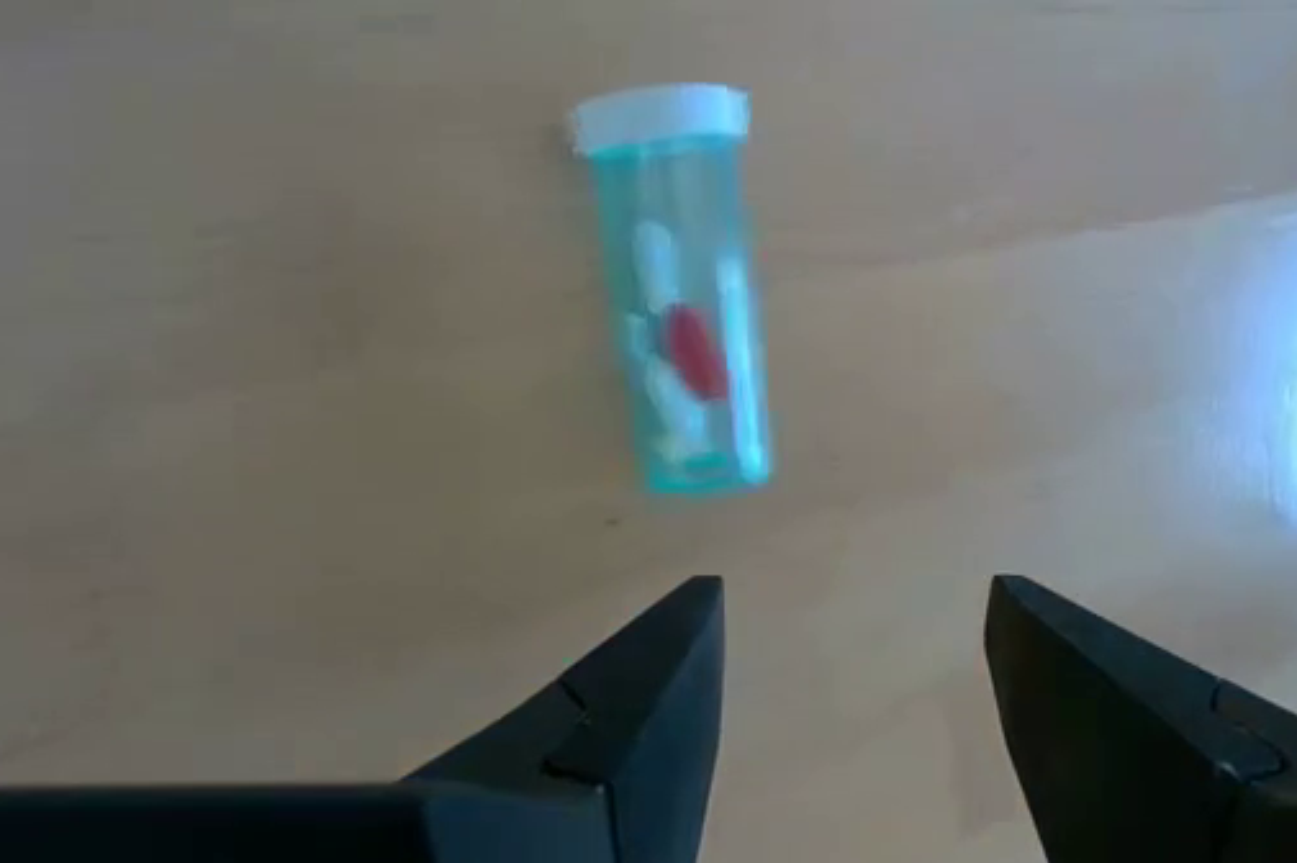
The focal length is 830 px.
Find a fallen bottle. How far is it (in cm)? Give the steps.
Pixel: (679, 288)
Opposite edges: (658, 85), (685, 490)
Size in the image = sqrt((685 - 658)**2 + (490 - 85)**2) = 406 px
Actual size ~ 7.1 cm
Distance from the camera = focal length * actual size / size in the image = 830 * 7.1 / 406 = 14.5 cm
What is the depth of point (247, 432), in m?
0.124
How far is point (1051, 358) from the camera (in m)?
0.197
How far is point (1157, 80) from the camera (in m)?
0.198
